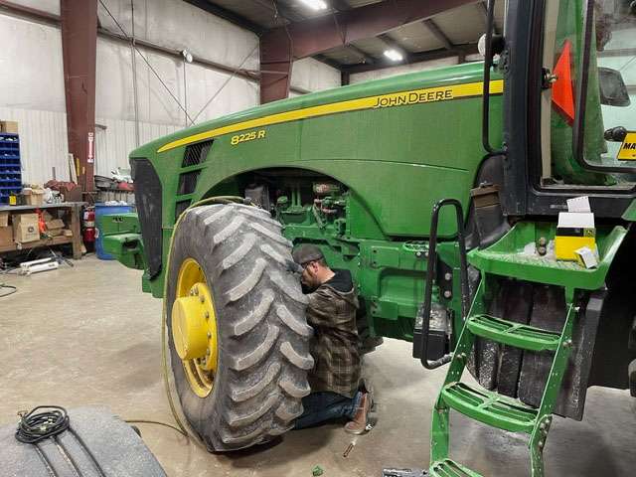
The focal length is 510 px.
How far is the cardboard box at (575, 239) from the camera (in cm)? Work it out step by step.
Endpoints: (576, 212), (576, 261)
Physical size ~ 16.6 cm
Size in the image = 261 - 212 = 49 px
Distance = focal length * physical size / size in the image = 510 * 16.6 / 49 = 172.8 cm
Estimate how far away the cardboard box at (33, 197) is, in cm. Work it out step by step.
Endpoints: (23, 196), (43, 196)
Physical size ~ 32.1 cm
Size in the image = 43 - 23 = 20 px
Distance = focal length * physical size / size in the image = 510 * 32.1 / 20 = 818.5 cm
